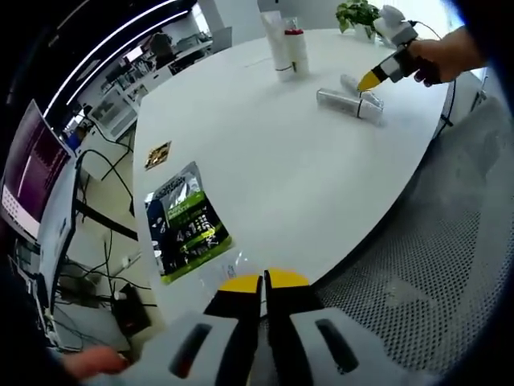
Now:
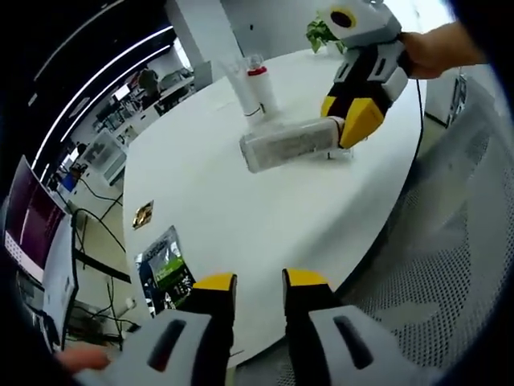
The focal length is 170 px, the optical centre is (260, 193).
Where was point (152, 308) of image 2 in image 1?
[158, 252]
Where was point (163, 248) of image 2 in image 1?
[180, 184]
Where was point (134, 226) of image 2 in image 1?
[146, 166]
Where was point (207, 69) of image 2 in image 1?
[227, 34]
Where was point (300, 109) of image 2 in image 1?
[329, 75]
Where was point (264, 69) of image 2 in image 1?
[301, 31]
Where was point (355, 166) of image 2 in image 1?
[381, 129]
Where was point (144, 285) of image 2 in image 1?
[152, 226]
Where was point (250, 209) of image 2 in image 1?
[282, 148]
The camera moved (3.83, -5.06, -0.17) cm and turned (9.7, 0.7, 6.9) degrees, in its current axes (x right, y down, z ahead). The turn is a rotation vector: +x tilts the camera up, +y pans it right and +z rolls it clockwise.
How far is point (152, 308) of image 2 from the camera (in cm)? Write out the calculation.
Same point in image 1: (158, 252)
Lens distortion: too large to triangulate
Estimated depth ≈ 18.2 cm
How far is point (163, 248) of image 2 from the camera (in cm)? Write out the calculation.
Same point in image 1: (180, 184)
Lens distortion: too large to triangulate
Estimated depth ≈ 24.9 cm
